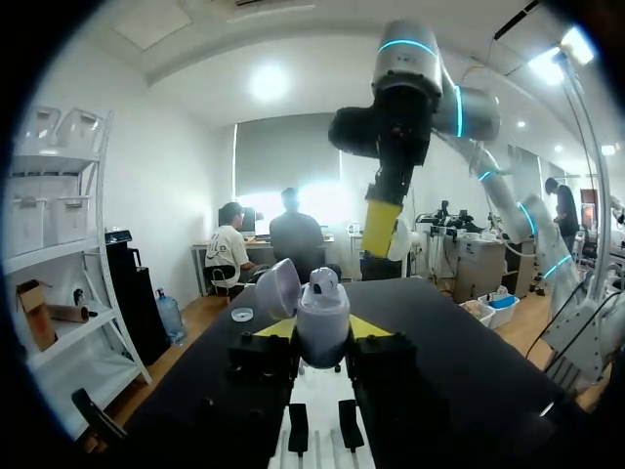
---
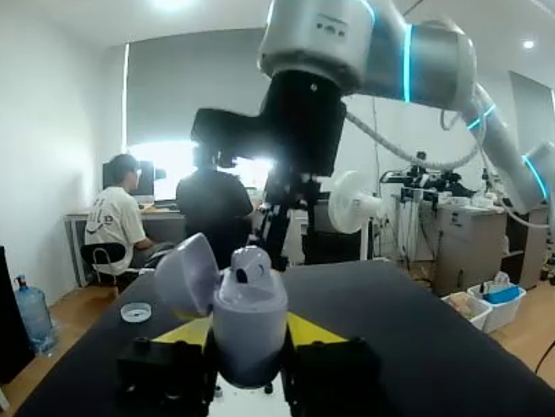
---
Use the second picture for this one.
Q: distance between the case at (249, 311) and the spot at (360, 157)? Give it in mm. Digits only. 2983
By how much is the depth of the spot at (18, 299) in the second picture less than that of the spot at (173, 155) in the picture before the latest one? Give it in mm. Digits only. 653
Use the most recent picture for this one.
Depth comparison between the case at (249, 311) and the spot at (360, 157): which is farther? spot at (360, 157)
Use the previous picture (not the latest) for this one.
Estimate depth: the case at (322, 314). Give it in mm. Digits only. 86
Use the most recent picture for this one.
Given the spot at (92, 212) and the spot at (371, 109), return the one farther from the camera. spot at (371, 109)
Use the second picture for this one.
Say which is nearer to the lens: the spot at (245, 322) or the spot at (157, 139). spot at (245, 322)
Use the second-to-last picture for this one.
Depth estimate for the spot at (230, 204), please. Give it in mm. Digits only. 1738
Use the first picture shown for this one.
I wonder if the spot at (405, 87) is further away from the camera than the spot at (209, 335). No.
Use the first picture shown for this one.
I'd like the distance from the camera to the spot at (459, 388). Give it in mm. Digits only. 196
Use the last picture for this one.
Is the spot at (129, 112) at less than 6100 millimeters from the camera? Yes.
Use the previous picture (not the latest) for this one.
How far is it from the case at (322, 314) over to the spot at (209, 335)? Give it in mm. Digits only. 450
